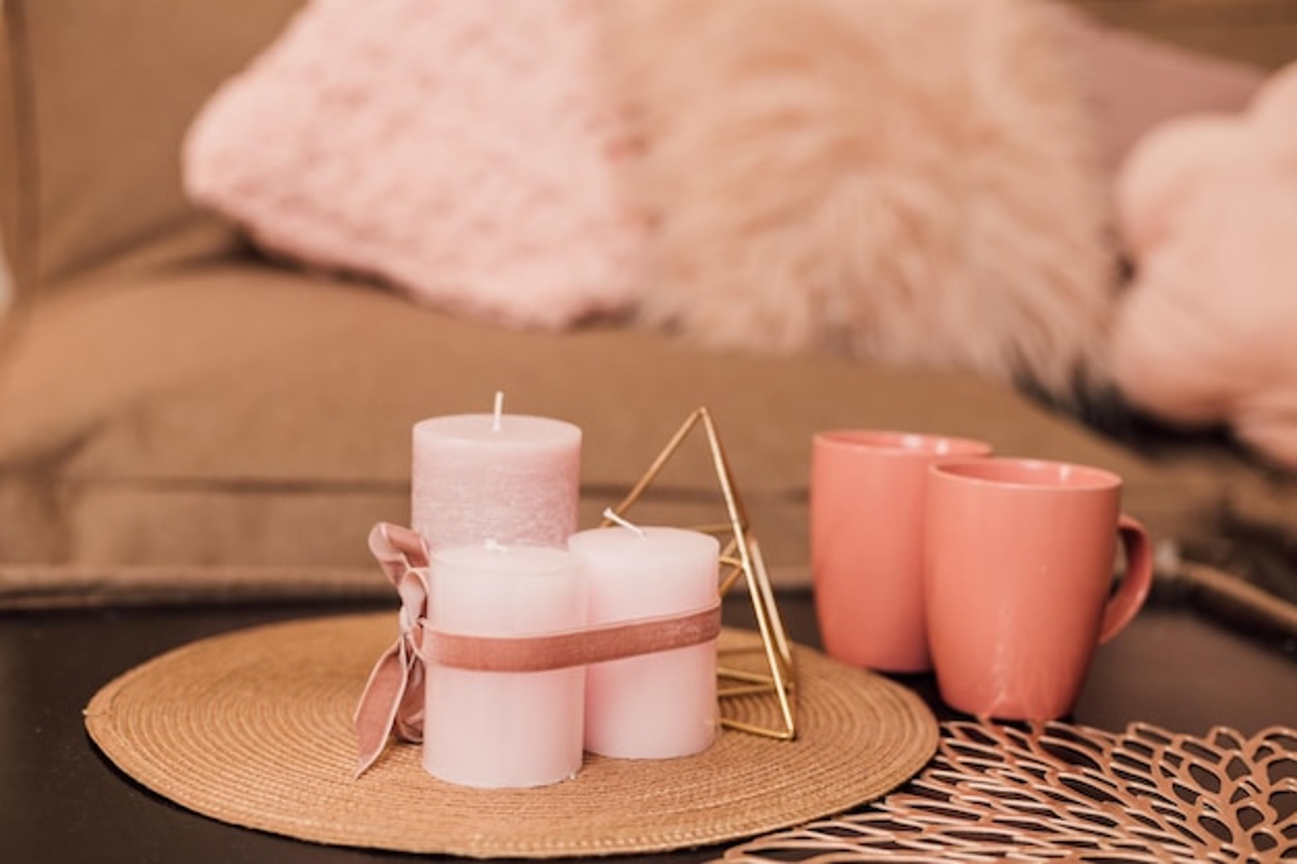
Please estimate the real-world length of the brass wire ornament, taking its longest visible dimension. 6.1 inches
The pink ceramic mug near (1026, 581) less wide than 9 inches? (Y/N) Y
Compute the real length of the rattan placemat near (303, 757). 13.5 inches
